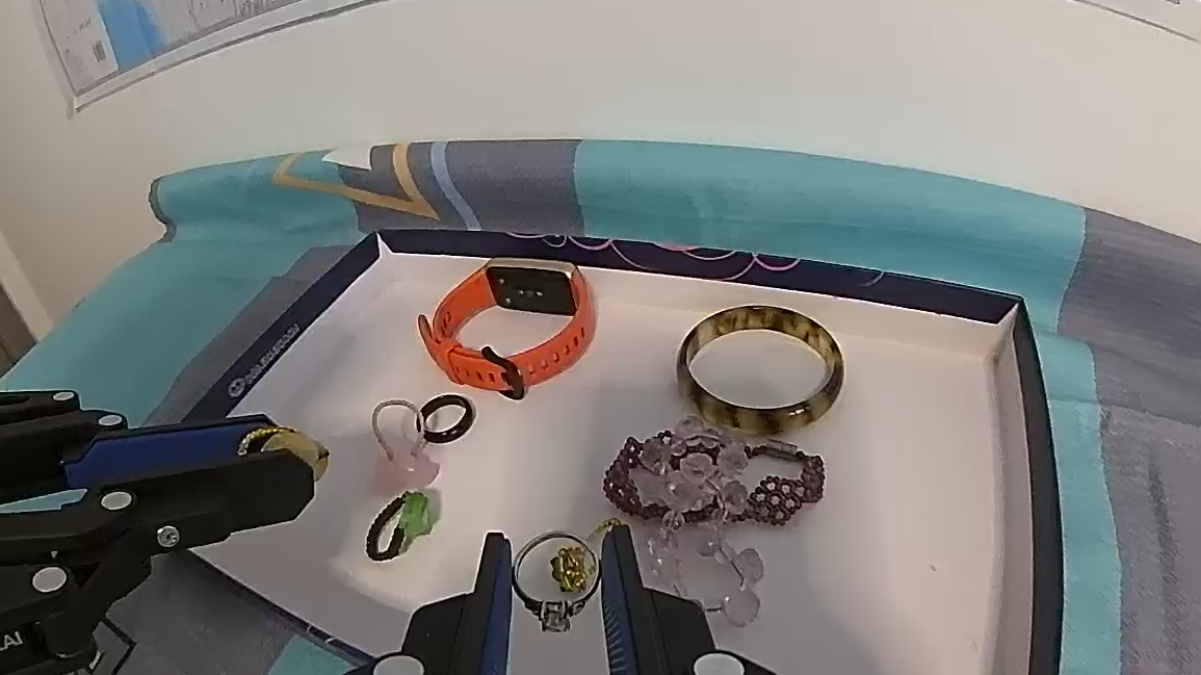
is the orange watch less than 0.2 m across Yes.
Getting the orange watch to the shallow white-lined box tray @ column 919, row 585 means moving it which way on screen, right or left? Right.
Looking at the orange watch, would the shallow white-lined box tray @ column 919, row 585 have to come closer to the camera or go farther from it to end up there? Farther.
